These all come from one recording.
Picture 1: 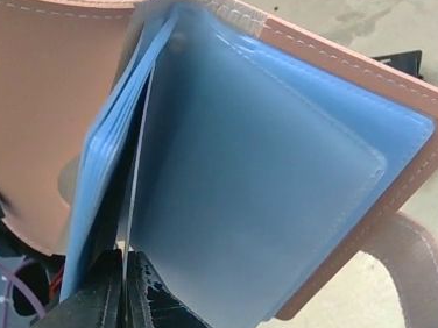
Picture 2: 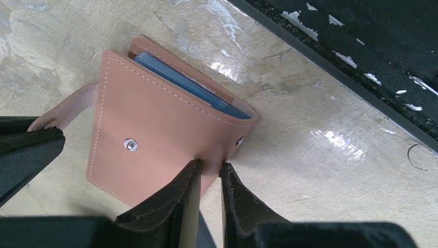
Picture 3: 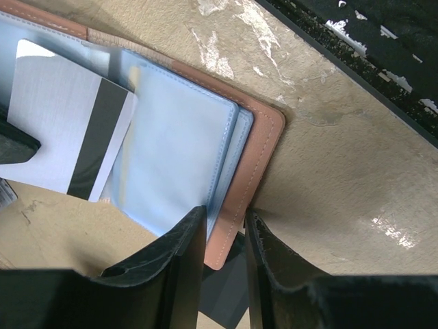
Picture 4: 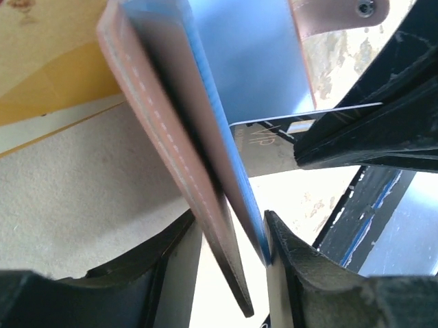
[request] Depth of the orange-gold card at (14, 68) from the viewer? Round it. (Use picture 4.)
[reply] 8 cm
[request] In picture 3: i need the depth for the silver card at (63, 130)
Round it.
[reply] 16 cm
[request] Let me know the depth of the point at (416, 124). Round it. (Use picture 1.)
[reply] 13 cm
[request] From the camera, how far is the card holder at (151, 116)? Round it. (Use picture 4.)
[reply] 6 cm
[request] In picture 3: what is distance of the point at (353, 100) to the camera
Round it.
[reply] 11 cm
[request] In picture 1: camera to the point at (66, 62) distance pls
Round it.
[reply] 11 cm
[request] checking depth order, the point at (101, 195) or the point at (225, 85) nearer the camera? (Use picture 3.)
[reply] The point at (225, 85)
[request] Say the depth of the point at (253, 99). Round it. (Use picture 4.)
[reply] 16 cm
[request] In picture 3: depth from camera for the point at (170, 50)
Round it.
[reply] 14 cm
